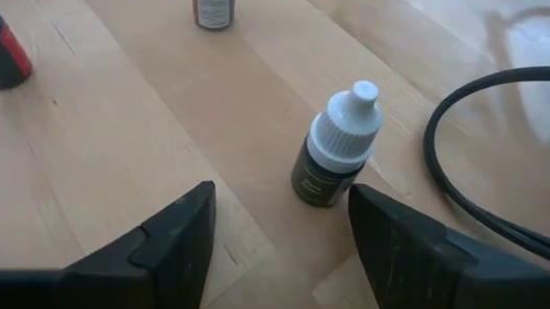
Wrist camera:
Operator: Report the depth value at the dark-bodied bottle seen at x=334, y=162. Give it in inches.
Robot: 3.4 in
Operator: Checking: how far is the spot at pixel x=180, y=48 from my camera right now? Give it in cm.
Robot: 13.7 cm
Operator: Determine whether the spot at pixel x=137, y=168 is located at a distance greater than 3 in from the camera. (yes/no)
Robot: yes
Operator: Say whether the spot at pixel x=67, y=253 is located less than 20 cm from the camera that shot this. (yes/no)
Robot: yes
